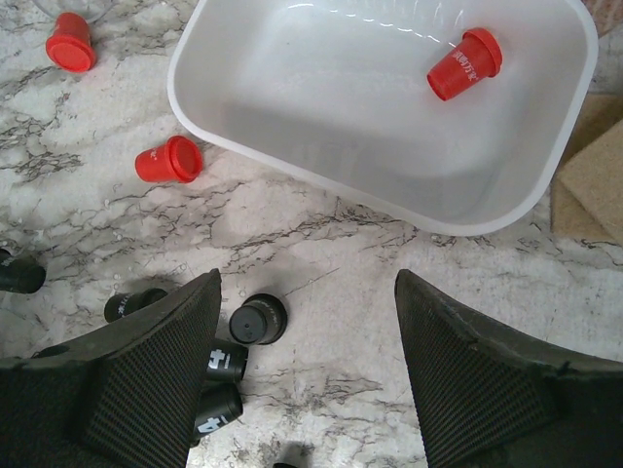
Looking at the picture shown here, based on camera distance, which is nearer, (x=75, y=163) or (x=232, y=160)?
(x=232, y=160)

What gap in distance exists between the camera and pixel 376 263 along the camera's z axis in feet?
0.903

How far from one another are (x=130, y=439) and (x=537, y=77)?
300 mm

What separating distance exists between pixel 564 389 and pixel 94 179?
14.25 inches

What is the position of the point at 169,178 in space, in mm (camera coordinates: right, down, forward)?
(-110, -44, 291)

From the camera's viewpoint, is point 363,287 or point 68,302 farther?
point 68,302

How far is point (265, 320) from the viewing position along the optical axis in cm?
24.2

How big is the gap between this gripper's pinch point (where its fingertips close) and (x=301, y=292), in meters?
0.135

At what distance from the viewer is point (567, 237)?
0.839 ft

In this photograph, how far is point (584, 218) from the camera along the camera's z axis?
24.7cm

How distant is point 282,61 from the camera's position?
1.016ft

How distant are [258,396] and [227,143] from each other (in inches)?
6.99

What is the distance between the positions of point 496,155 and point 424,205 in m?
0.061

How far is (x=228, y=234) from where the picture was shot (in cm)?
29.9

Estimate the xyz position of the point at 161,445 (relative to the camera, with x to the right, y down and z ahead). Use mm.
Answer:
(-36, 50, 90)

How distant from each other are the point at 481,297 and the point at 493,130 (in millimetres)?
119

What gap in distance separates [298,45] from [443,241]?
19.3cm

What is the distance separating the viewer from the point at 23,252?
329mm

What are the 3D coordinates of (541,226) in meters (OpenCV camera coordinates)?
(0.156, -0.006, 0.260)

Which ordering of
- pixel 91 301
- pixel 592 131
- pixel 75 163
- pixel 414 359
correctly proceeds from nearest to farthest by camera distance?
pixel 414 359 < pixel 592 131 < pixel 91 301 < pixel 75 163

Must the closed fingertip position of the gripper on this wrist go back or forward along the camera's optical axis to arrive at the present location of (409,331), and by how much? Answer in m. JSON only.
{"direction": "back", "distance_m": 0.022}

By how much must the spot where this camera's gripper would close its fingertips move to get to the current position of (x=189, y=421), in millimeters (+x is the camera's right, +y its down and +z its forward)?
(-30, 36, -39)

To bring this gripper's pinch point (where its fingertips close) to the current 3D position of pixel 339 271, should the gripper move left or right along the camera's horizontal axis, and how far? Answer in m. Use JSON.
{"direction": "right", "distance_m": 0.024}

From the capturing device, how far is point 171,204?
0.311m

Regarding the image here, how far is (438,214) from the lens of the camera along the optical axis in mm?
270

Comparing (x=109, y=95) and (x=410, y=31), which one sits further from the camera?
(x=109, y=95)

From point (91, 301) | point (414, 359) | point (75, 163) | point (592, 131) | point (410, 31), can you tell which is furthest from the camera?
point (75, 163)
